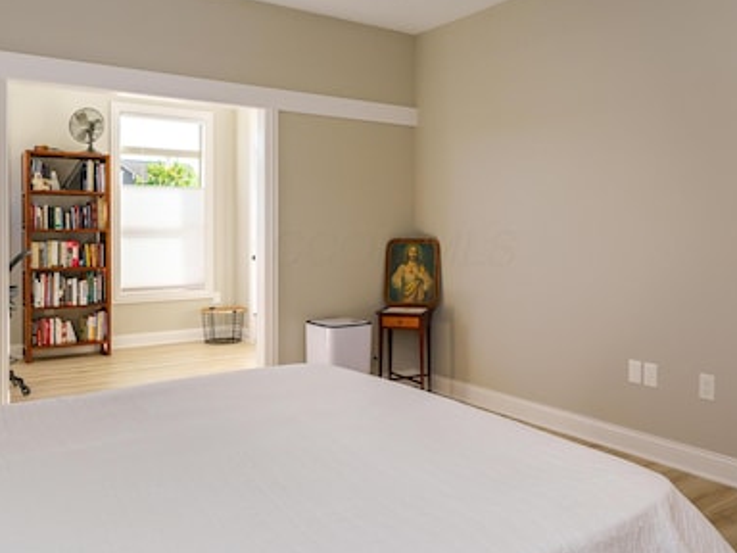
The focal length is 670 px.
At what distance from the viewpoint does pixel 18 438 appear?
5.72 feet

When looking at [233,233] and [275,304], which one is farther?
[233,233]

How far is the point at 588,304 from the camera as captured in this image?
3645 millimetres

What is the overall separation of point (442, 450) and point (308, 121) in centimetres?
310

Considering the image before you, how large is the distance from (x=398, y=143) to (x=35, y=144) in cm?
334

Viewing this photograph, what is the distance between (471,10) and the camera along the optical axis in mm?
4213

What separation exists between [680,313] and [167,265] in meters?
4.93

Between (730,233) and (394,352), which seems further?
(394,352)

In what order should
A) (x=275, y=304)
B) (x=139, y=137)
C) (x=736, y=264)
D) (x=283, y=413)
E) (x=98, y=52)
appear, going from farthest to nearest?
(x=139, y=137), (x=275, y=304), (x=98, y=52), (x=736, y=264), (x=283, y=413)

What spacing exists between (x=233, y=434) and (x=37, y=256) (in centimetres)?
480

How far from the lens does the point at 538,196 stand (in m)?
3.91

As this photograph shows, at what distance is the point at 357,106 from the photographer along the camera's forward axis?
4.52m

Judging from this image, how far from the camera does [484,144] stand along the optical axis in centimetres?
425

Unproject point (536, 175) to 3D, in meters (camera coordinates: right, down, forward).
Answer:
(1.00, -0.60, 3.91)

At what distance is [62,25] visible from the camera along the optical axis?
3504mm

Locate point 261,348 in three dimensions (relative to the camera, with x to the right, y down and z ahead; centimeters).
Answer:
(-67, 45, 430)

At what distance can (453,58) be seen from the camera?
445 cm

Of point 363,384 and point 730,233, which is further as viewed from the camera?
point 730,233

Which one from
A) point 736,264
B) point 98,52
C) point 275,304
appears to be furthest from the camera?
point 275,304

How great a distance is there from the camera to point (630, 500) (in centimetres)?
136

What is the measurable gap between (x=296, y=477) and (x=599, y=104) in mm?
2824

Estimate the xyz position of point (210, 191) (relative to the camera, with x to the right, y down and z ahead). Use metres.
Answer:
(-1.60, -0.87, 6.80)

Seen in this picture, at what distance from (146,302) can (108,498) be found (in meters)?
5.36
